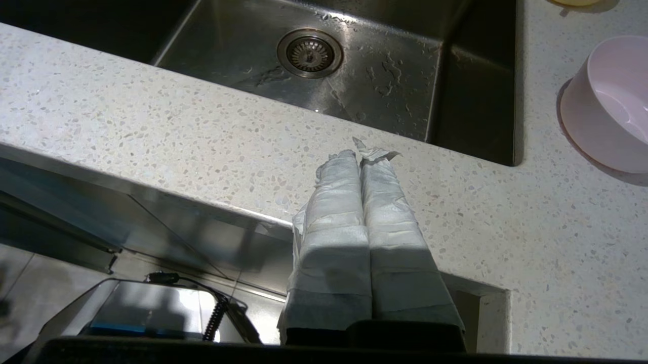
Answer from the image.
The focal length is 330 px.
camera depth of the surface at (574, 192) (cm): 25
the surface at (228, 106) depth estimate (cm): 25
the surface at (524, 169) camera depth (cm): 26
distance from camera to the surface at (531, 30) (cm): 33
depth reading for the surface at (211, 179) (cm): 23
